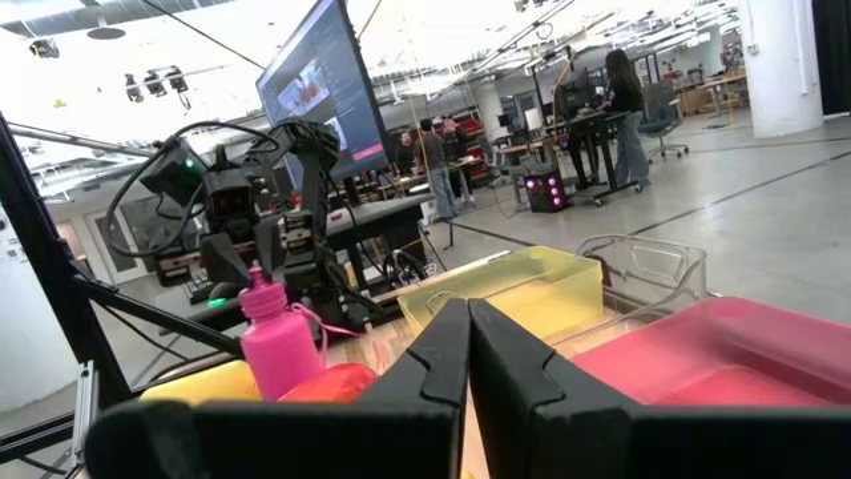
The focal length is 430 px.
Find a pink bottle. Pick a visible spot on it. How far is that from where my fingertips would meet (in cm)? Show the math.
Where the fingertips would meet: pixel (467, 314), depth ≈ 10.9 cm
Pink bottle: pixel (282, 357), depth ≈ 43.0 cm
Forward = object depth - fingertip depth = 43.0 - 10.9 = 32.1 cm
Right of the fingertips ≈ -15.4 cm
Down from the fingertips ≈ 9.8 cm
Total distance = sqrt(forward^2 + right^2 + down^2) = sqrt(32.1^2 + (-15.4)^2 + 9.8^2) = 36.9 cm
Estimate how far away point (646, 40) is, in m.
5.387
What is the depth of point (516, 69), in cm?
569.3
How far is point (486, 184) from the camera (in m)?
6.128
